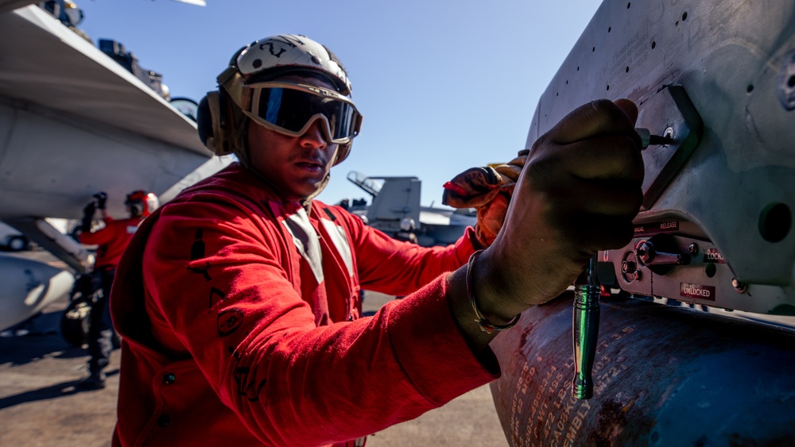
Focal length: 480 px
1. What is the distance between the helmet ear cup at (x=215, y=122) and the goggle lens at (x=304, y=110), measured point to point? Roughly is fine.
Approx. 7 in
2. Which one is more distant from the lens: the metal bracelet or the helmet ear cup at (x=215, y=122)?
The helmet ear cup
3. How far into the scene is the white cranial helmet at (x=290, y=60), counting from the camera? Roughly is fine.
Approx. 33 in
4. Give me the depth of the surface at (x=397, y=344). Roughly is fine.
Approx. 17 in
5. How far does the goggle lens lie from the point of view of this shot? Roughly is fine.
Approx. 32 in
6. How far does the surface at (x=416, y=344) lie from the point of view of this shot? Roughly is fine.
Approx. 17 in
